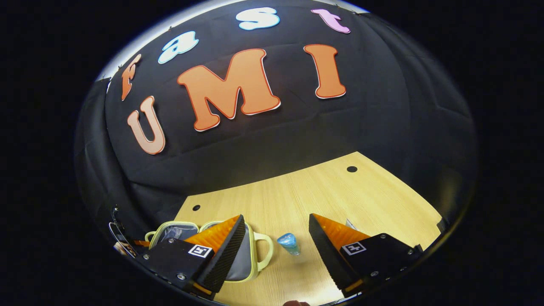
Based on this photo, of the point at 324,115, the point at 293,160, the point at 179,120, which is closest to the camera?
the point at 179,120

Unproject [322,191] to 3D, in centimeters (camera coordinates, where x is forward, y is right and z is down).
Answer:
(51.1, 20.3, 16.0)

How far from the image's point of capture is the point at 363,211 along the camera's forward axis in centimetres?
35.2

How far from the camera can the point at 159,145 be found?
49.3 centimetres

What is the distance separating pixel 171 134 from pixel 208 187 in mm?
372

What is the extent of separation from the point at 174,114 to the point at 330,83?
0.66 m

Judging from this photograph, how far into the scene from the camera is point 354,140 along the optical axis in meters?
0.64

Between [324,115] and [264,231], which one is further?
[324,115]

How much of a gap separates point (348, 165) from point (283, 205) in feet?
1.28

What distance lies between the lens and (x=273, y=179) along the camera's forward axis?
684 mm

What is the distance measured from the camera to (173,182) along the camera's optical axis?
24.80 inches

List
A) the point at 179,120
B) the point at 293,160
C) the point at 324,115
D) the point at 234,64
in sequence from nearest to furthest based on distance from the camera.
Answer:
1. the point at 234,64
2. the point at 179,120
3. the point at 324,115
4. the point at 293,160

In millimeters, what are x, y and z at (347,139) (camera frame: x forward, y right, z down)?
(632, 390, -102)

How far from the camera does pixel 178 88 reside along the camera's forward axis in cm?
37.4

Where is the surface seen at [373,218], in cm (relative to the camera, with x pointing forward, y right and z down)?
(30.6, 32.4, 22.7)

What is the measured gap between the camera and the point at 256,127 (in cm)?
52.9

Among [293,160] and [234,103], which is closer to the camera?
[234,103]

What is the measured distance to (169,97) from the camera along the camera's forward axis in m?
0.38

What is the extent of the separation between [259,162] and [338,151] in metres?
0.42

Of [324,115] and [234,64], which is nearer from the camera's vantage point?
[234,64]

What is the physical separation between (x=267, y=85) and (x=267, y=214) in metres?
0.54

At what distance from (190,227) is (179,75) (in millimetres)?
712

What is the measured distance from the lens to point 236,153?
584 mm
